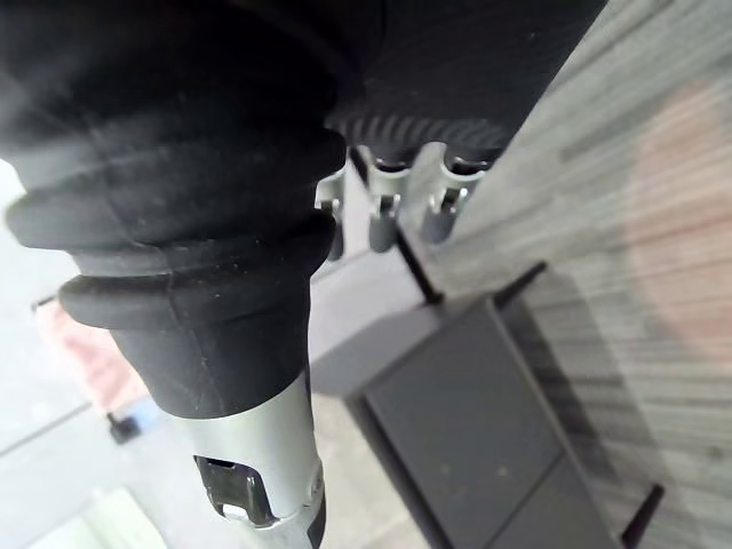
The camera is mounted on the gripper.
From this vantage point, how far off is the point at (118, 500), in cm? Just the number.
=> 79.9
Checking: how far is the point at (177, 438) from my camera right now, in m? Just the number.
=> 0.864
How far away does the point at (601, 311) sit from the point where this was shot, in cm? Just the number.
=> 76.6
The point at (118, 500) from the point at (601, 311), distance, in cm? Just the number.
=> 119.2
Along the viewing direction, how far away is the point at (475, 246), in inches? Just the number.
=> 38.4
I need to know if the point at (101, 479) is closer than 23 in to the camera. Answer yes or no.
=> No
